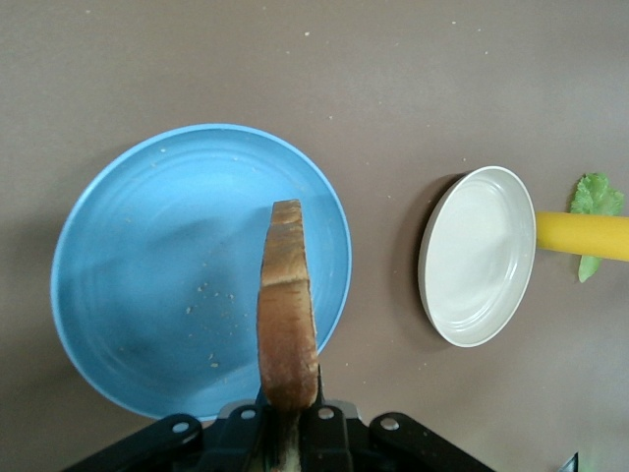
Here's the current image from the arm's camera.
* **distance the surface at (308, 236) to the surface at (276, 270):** 0.184 m.
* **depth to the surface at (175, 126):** 0.249 m.
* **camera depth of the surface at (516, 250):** 0.478 m.
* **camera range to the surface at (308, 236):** 0.306 m.
